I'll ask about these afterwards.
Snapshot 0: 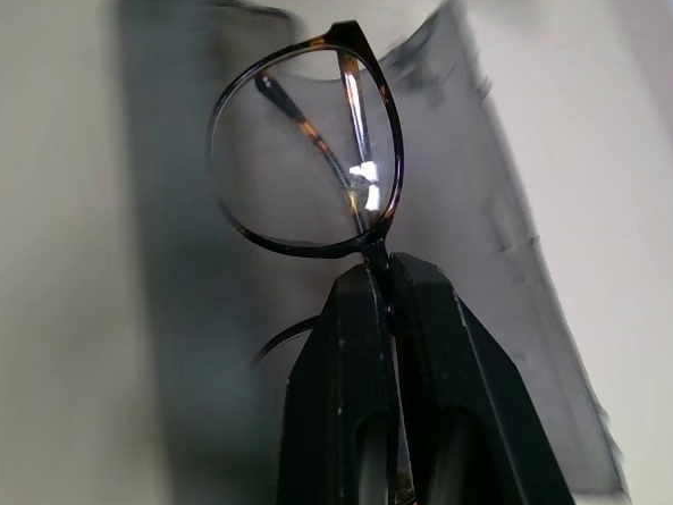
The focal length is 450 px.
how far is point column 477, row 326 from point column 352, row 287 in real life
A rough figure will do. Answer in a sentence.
That's roughly 2 cm.
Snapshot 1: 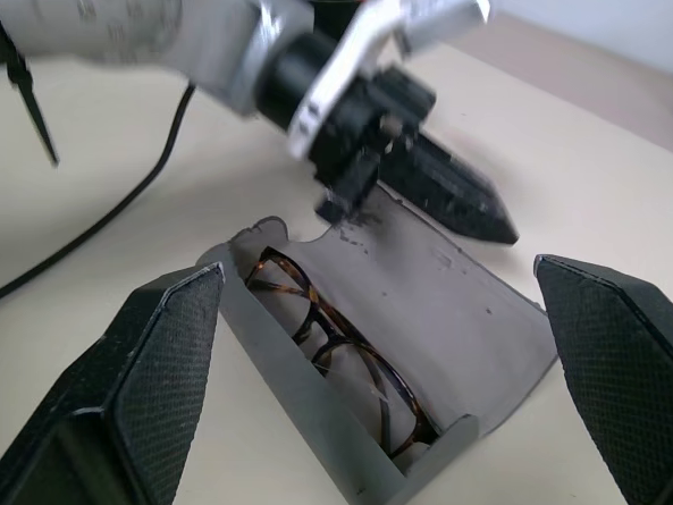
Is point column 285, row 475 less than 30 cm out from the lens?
yes
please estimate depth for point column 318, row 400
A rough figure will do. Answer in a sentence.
I'd estimate 17 cm.
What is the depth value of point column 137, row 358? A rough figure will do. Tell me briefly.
Estimated at 6 cm.
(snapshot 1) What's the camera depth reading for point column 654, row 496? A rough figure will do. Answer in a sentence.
Point column 654, row 496 sits about 6 cm away.
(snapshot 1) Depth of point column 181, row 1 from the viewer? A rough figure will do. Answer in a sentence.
Point column 181, row 1 sits about 18 cm away.
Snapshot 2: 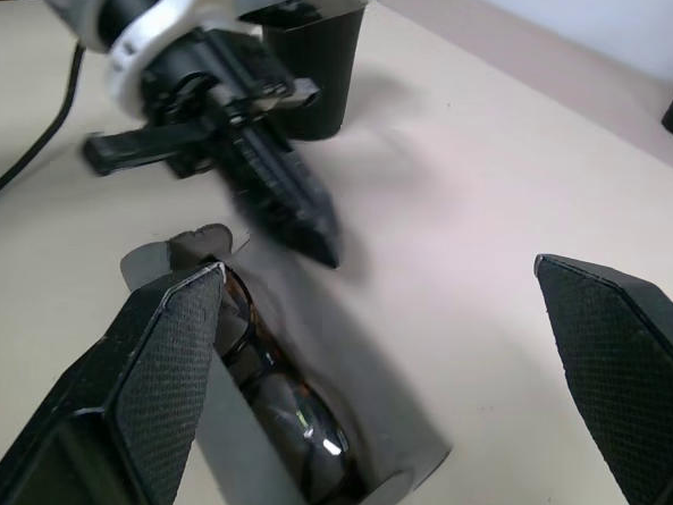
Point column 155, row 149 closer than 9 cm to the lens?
no
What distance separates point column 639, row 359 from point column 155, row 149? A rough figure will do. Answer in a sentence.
They're about 16 cm apart.
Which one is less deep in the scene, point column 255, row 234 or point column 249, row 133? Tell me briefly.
Point column 249, row 133, it seems.
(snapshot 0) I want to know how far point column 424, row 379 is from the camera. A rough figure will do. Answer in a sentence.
It's roughly 6 cm from the lens.
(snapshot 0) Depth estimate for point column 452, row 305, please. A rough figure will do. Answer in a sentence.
Its depth is about 7 cm.
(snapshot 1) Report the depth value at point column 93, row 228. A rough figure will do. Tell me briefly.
Around 28 cm.
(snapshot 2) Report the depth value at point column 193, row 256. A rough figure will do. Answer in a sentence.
It's 21 cm away.
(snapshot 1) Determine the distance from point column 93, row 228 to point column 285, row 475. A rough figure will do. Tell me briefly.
About 20 cm, straight-line.
